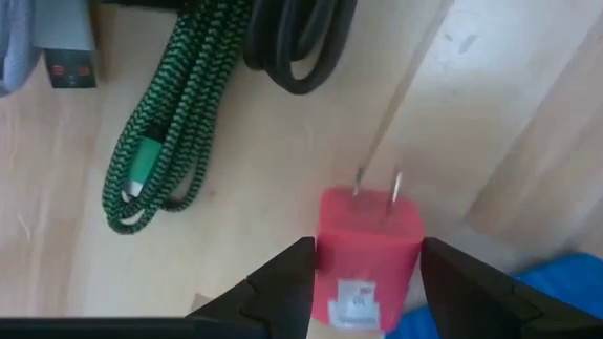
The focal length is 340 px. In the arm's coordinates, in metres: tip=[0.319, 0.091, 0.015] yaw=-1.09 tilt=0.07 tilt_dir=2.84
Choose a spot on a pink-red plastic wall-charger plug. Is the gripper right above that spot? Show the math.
Pink-red plastic wall-charger plug: pixel (366, 257)
Spot straight below the gripper: (369, 250)
Gap right in the picture ~ -0.001 m
Gap up in the picture ~ 0.003 m
Picture right, in the arm's axes = (cos(yaw), sin(yaw)) = (cos(-1.09), sin(-1.09)) = (0.462, -0.887)
Picture up, in the arm's axes = (-sin(yaw), cos(yaw)) = (0.887, 0.462)
Move = gap right * picture right + gap up * picture up = -0.001 * (0.462, -0.887) + 0.003 * (0.887, 0.462) = (0.002, 0.002) m
New position = tip + move = (0.319, 0.091) + (0.002, 0.002) = (0.321, 0.093) m
Distance to move = sqrt(0.002**2 + 0.002**2) = 0.003 m
Lined up (within 0.02 m)? 0.003 < 0.02, so yes
